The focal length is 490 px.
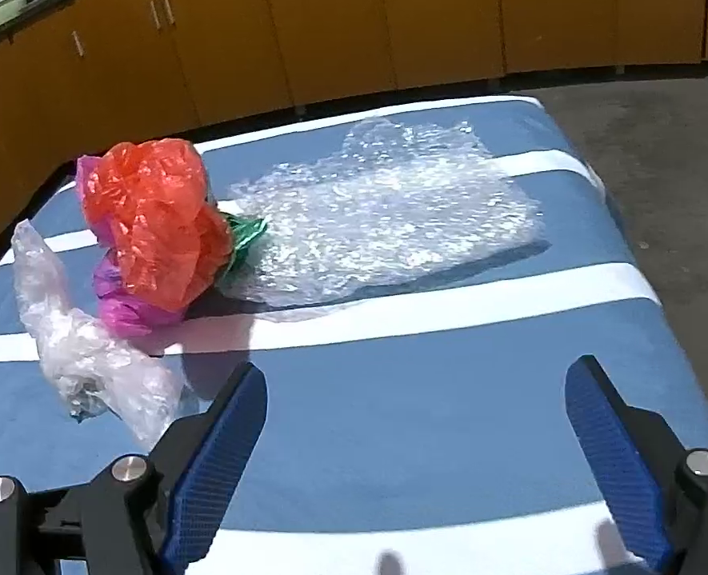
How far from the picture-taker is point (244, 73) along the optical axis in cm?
159.7

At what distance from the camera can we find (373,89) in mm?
1621

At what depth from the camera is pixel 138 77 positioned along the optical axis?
5.287 feet

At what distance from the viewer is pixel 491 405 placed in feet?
0.670

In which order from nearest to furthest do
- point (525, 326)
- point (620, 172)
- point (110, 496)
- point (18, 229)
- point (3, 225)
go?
point (110, 496)
point (525, 326)
point (18, 229)
point (620, 172)
point (3, 225)

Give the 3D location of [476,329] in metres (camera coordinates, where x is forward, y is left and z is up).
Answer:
(0.238, -0.060, -0.021)

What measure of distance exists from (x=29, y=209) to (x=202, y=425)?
2157 millimetres

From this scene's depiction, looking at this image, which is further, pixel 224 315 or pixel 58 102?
pixel 58 102

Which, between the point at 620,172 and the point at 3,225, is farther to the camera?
the point at 3,225

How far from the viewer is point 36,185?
1738 millimetres

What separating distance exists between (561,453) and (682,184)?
1.183 metres

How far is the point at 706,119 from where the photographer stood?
1.221 m

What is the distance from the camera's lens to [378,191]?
1.058ft

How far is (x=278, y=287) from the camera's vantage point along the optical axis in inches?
10.76

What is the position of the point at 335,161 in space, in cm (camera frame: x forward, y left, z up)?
(34.8, 1.4, 9.0)

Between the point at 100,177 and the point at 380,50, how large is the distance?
1482 millimetres

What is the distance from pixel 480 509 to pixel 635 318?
0.124 metres

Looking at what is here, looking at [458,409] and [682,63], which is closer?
[458,409]

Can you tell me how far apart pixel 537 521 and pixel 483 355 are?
86 millimetres

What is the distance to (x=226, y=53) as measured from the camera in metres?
1.548

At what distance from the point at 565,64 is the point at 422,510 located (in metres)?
1.713

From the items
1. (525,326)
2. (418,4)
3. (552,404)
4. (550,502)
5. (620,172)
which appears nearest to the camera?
(550,502)

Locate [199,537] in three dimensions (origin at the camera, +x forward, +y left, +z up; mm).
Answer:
(76, 28, -44)
